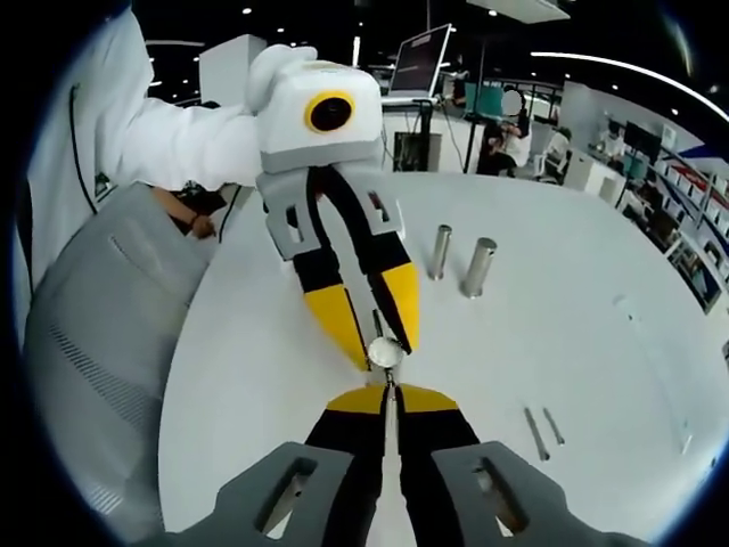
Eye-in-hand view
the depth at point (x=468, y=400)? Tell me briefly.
The distance from the camera to point (x=468, y=400) is 16.2 centimetres.
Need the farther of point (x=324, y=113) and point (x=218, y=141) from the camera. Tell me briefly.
Out of point (x=324, y=113) and point (x=218, y=141), the one further from the camera is point (x=218, y=141).
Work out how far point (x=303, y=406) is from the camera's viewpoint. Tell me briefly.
The depth of point (x=303, y=406) is 15.7 centimetres.
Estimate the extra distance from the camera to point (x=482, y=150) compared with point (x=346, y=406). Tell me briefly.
Point (x=482, y=150) is farther from the camera than point (x=346, y=406) by 173.7 centimetres.
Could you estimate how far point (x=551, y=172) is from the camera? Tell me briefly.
The camera is separated from point (x=551, y=172) by 236.1 centimetres.
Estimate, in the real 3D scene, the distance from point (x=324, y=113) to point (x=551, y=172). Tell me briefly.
The vector from point (x=324, y=113) to point (x=551, y=172) has a length of 346.9 centimetres.
